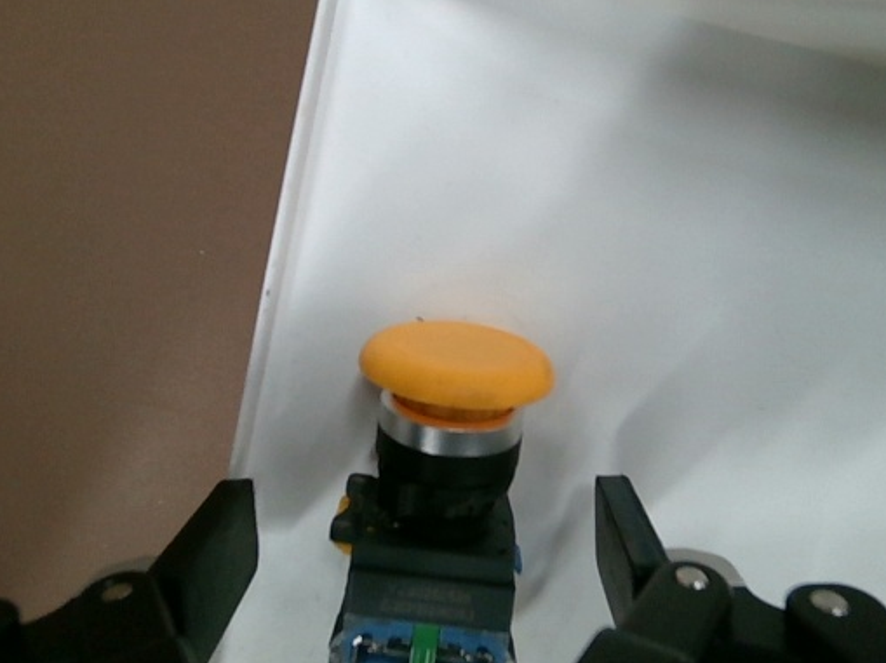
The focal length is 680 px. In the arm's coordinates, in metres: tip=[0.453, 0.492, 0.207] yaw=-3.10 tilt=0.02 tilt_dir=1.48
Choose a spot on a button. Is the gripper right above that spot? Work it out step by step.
Button: at (451, 444)
Where the gripper would land: (426, 496)
Gap right in the image ≈ 0.007 m
Gap up in the image ≈ 0.025 m
Image right, in the arm's axes = (cos(yaw), sin(yaw)) = (cos(-3.10), sin(-3.10)) = (-0.999, -0.042)
Image up, in the arm's axes = (-sin(yaw), cos(yaw)) = (0.042, -0.999)
Move = gap right · image right + gap up · image up = 0.007 · (-0.999, -0.042) + 0.025 · (0.042, -0.999) = (-0.006, -0.025) m
Goal = tip + move = (0.453, 0.492) + (-0.006, -0.025) = (0.447, 0.467) m
Length of the move = √((-0.006)² + (-0.025)²) = 0.026 m
Lined up (within 0.02 m)? 0.026 ≥ 0.02, so no
